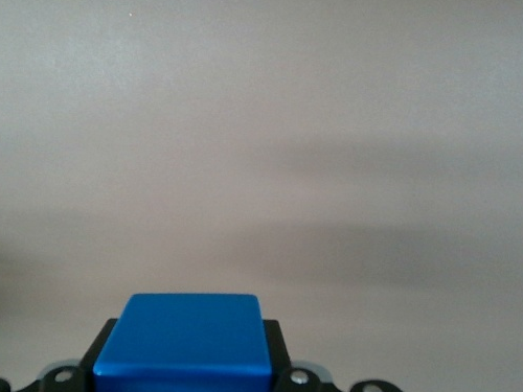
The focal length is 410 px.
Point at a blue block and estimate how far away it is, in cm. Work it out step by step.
Pixel: (183, 365)
Endpoints: (93, 369), (271, 369)
Size in pixels = 271 − 93 = 178 px
Physical size ≈ 5.1 cm
Distance from the camera = focal length × physical size ÷ size in pixels = 410 × 5.1 ÷ 178 = 11.7 cm
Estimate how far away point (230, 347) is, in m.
0.124
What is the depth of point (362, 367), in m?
0.413
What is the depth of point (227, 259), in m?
0.398
